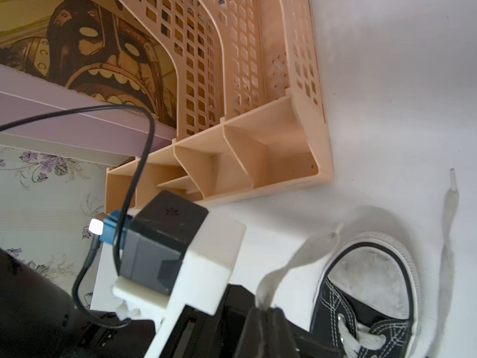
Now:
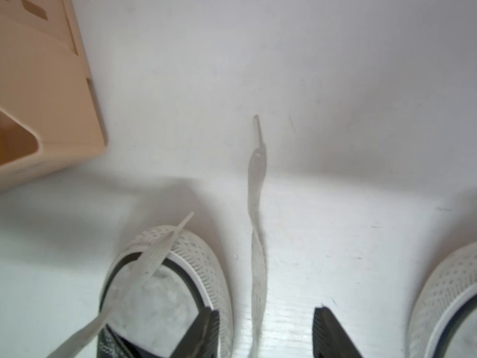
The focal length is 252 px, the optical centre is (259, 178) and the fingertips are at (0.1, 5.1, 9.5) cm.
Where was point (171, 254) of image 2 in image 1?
[390, 247]
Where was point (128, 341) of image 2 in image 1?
[351, 298]
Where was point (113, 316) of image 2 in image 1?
[341, 280]
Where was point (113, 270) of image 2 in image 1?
[345, 250]
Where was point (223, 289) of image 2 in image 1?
[418, 284]
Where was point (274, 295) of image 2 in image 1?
[459, 302]
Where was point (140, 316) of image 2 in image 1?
[365, 282]
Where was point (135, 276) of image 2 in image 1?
[364, 256]
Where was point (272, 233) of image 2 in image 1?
[459, 254]
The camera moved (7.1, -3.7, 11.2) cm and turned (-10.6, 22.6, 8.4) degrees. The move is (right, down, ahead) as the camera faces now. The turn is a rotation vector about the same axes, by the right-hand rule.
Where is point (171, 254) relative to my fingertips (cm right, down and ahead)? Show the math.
Match in image 1: (390, 247)
Lens distortion: small
Corrected for the turn = (390, 247) rotated by (10.6, -22.6, -8.4) degrees = (283, 183)
Disparity in x = 283 - 171 = 112 px
Pixels from centre = 283 - 259 = 24 px
Depth = (focal length * move right - pixels from centre * move ahead) / disparity = (252 * 7.1 - 24 * 11.2) / 112 = (1789.2 - 268.8) / 112 = 1520.4 / 112 = 13.6 cm
Right of the camera: about -4.8 cm
Down from the camera: about 3.8 cm
Offset = (right, down, depth) - fingertips = (-4.8, 3.8, 13.6) - (0.1, 5.1, 9.5) = (-4.9, -1.3, 4.1) cm
Would closing now pinch that exact spot? no
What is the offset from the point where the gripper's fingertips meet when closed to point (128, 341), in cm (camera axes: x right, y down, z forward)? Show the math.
Match in image 1: (351, 298)
Lens distortion: small
Corrected for the turn = (351, 298) rotated by (10.6, -22.6, -8.4) degrees = (257, 233)
Disparity in x = 257 - 128 = 129 px
Pixels from centre = 257 - 259 = -2 px
Depth = (focal length * move right - pixels from centre * move ahead) / disparity = (252 * 7.1 - (-2) * 11.2) / 129 = (1789.2 - (-22.4)) / 129 = 1811.6 / 129 = 14.0 cm
Right of the camera: about -7.4 cm
Down from the camera: about 8.5 cm
Offset = (right, down, depth) - fingertips = (-7.4, 8.5, 14.0) - (0.1, 5.1, 9.5) = (-7.5, 3.4, 4.5) cm
Would closing now pinch that exact spot? no
